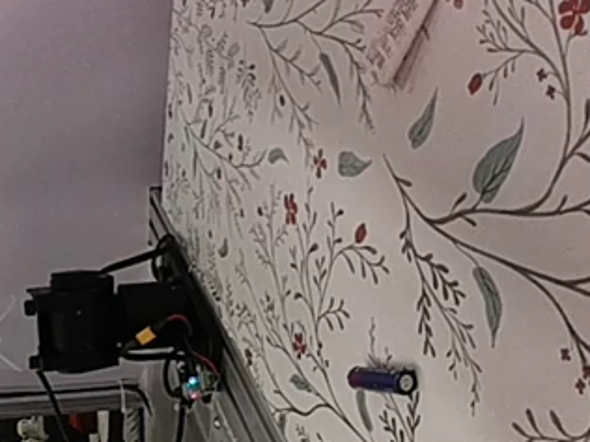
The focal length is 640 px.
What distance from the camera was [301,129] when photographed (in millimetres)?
349

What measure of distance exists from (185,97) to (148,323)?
21.4 centimetres

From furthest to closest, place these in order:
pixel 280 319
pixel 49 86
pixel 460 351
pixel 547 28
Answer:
pixel 49 86, pixel 280 319, pixel 460 351, pixel 547 28

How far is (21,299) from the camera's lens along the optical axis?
19.25 inches

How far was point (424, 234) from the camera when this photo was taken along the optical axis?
9.60 inches

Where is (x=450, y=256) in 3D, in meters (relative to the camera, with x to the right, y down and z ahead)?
(0.057, 0.012, 0.228)

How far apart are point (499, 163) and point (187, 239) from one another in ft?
1.42

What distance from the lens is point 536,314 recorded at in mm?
186

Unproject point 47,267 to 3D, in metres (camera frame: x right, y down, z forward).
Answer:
(-0.306, 0.054, 0.747)

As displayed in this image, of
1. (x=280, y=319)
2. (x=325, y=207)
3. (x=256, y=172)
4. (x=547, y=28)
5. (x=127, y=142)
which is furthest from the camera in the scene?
(x=127, y=142)

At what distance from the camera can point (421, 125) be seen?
0.24 meters

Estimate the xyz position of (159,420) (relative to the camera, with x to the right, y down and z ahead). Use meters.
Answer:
(-0.164, 0.244, 0.741)

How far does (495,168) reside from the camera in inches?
8.04

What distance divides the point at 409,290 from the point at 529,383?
2.93 inches

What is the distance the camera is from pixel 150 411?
0.82 meters

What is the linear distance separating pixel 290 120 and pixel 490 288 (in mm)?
186

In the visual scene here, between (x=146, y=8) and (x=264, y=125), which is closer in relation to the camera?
(x=264, y=125)

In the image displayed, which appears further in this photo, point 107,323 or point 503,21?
point 107,323

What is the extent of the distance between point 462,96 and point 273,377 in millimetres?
238

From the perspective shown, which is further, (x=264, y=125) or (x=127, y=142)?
(x=127, y=142)

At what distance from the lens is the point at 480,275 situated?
21.2cm

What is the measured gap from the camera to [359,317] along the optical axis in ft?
0.95

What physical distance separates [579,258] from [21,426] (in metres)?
1.35
